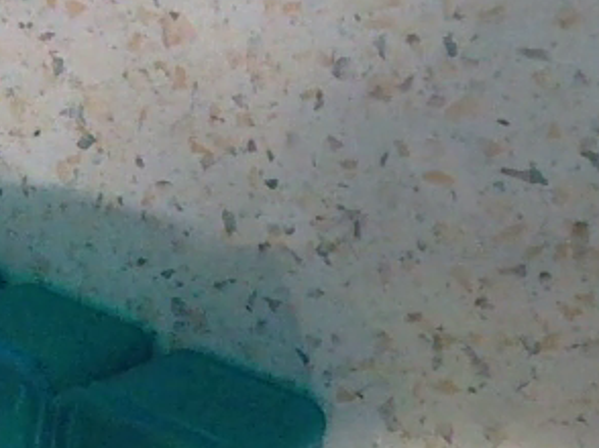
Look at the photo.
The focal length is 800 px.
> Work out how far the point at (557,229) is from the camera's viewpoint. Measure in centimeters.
9.1
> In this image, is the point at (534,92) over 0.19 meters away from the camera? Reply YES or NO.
NO
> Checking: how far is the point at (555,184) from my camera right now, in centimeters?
9.0
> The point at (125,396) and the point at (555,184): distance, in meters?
0.058
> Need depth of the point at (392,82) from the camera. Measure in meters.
0.098
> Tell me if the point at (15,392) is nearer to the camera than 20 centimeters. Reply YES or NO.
YES
